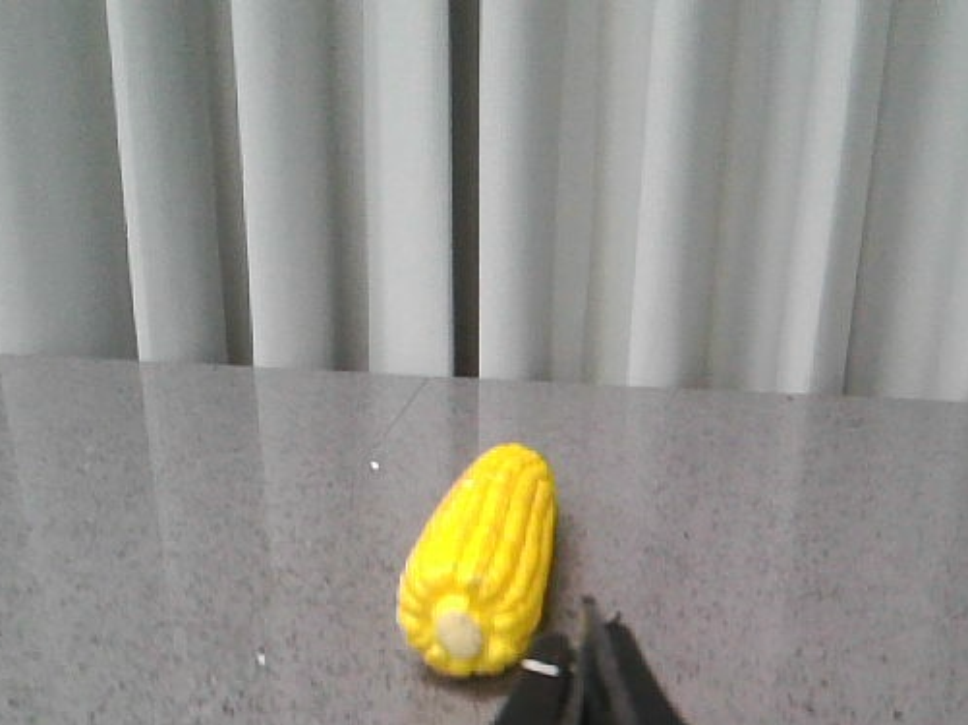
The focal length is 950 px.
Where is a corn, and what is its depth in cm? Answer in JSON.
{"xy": [472, 584], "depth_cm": 31.1}
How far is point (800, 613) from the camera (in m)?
0.388
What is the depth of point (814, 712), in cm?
32.2
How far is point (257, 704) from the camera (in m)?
0.315
